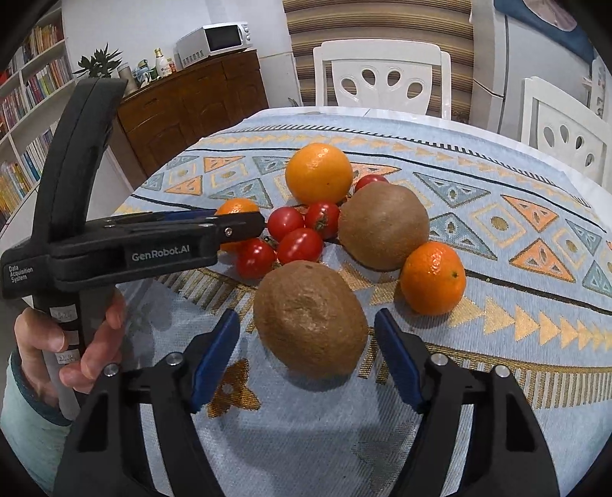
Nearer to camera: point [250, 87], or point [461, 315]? Point [461, 315], it seems.
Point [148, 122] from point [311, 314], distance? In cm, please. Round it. About 126 centimeters, straight-line.
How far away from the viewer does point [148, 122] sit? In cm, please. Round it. About 83 centimeters.
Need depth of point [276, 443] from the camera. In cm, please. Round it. Depth: 9 centimeters.
